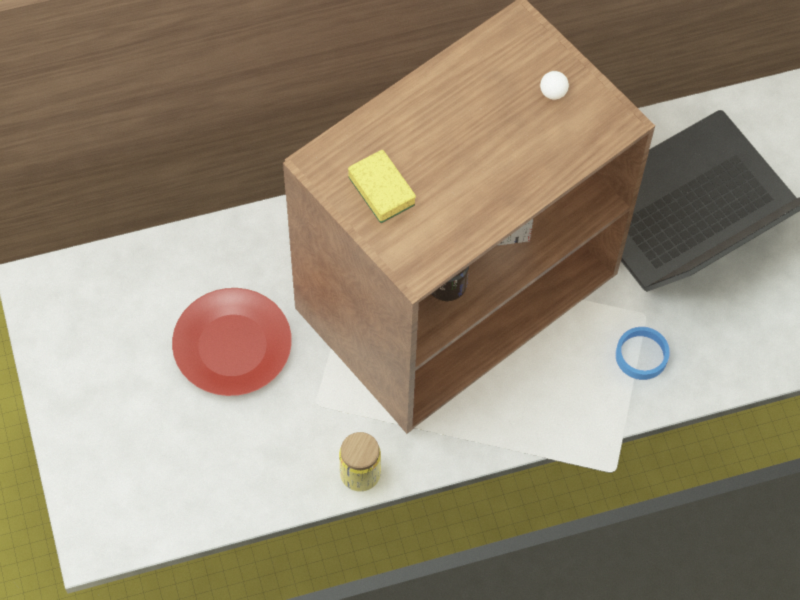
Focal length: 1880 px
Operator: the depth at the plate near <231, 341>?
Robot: 3.26 metres.
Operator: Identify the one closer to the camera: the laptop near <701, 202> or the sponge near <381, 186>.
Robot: The sponge.
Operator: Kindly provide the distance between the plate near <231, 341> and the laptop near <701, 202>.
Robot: 0.88 metres.
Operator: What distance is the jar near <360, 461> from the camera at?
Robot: 3.06 metres.
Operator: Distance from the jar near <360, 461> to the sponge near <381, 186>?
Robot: 0.50 metres.
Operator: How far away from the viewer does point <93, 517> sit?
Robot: 3.12 metres.
